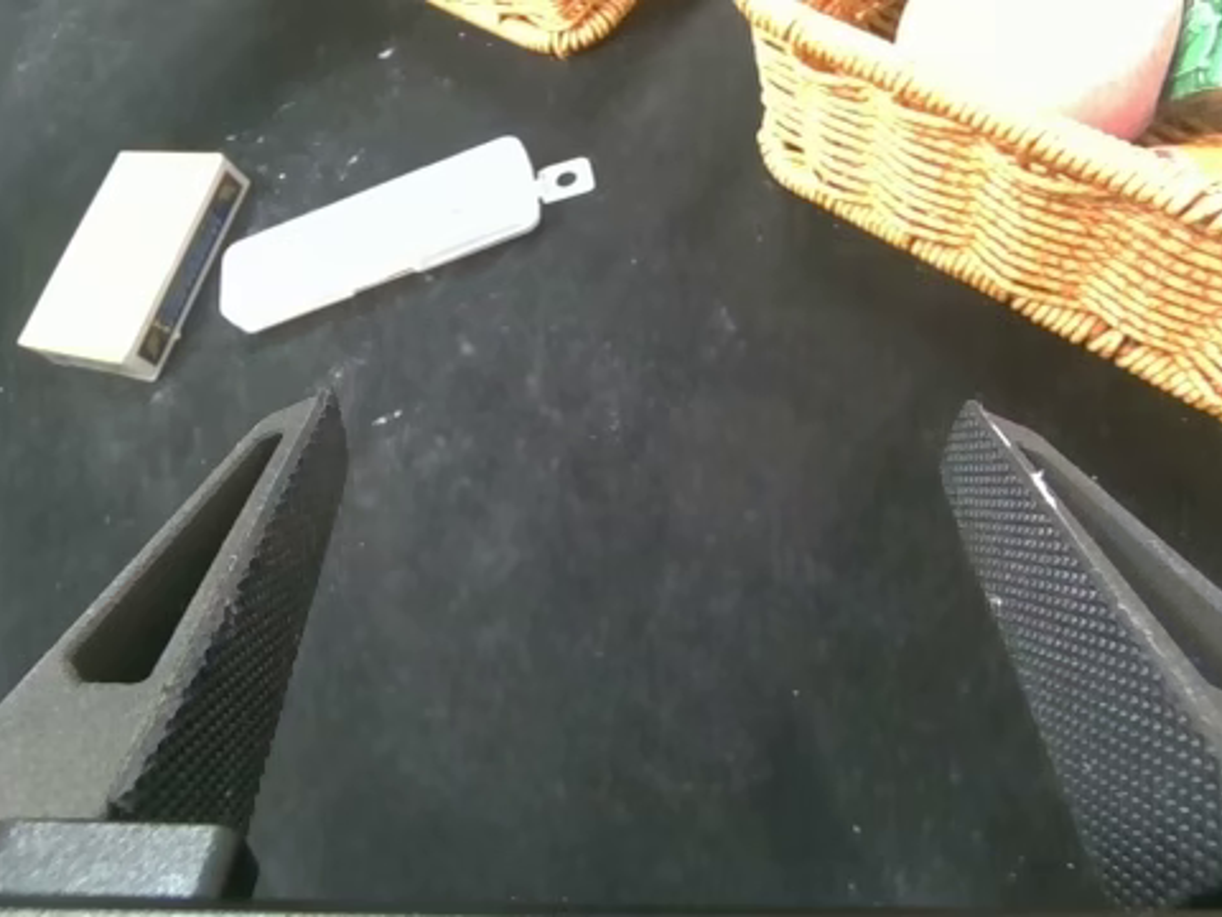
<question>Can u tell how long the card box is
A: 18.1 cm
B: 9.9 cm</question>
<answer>B</answer>
